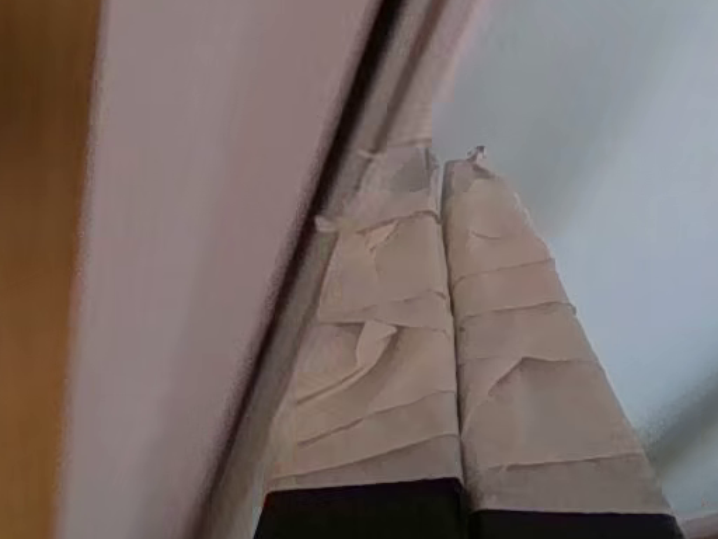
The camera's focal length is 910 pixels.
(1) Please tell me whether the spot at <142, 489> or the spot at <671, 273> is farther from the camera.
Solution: The spot at <671, 273>.
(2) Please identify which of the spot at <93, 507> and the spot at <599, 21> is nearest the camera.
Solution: The spot at <599, 21>.
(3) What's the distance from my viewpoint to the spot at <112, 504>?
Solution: ~52 centimeters.
